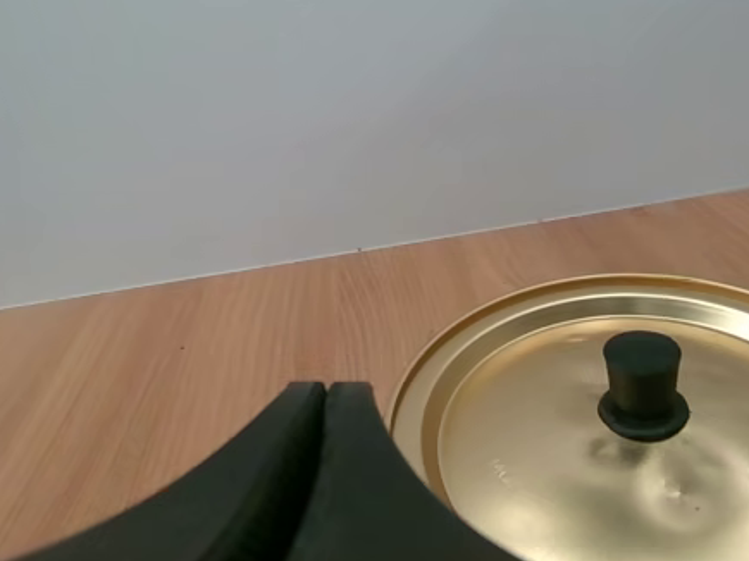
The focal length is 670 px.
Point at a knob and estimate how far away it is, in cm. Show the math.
Location: (643, 386)
Opposite edges: (643, 331), (643, 441)
Apparent span = 441 - 331 = 110 px
True span ≈ 3.4 cm
Depth = focal length × true span / apparent span = 670 × 3.4 / 110 = 20.7 cm
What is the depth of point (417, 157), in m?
0.478
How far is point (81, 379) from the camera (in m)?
0.408
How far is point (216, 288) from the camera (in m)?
0.485
